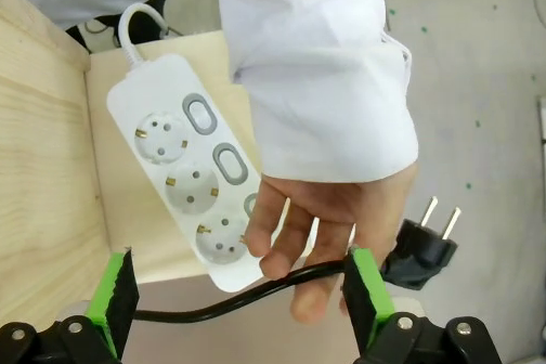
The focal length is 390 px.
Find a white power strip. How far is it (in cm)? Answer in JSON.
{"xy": [187, 150], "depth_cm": 28.4}
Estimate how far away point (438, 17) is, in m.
1.36
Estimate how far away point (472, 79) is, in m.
1.35
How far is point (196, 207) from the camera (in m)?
0.28
